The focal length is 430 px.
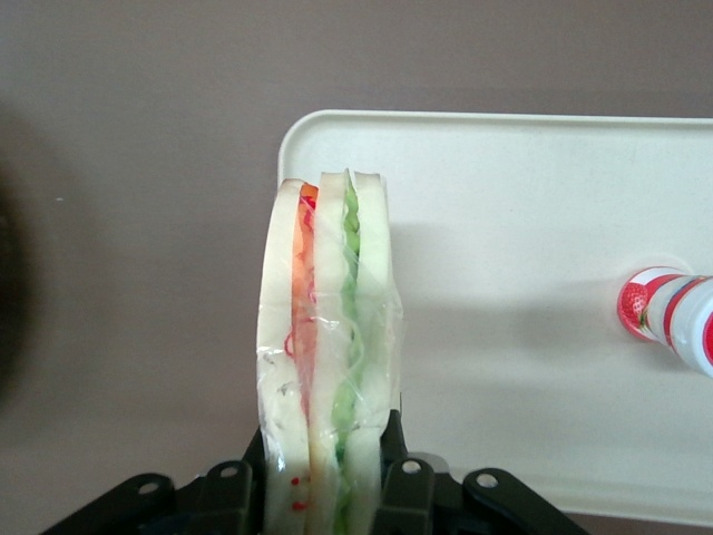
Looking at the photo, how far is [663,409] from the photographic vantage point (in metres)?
0.292

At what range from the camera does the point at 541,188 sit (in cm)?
28.3

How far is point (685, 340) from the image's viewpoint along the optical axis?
20.3cm

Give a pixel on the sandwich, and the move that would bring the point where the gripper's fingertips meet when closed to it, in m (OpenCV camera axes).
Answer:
[329, 367], offset (0.004, -0.027, -0.045)

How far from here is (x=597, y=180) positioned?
11.00 inches

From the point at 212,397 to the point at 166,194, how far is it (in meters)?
0.154

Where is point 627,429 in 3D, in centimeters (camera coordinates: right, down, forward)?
(18.5, 10.7, 29.6)

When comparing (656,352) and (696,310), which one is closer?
(696,310)

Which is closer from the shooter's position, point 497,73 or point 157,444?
point 497,73

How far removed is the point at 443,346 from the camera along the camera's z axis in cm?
30.1

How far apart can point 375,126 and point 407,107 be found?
2.4 cm

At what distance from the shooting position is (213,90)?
30.0 centimetres

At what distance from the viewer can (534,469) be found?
0.305 metres

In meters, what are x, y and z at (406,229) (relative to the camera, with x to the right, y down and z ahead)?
(0.031, -0.031, 0.295)

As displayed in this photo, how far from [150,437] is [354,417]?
286 mm

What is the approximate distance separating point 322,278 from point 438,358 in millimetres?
198

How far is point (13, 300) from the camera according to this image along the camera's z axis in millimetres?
333

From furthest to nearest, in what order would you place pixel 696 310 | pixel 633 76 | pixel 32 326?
pixel 32 326 → pixel 633 76 → pixel 696 310
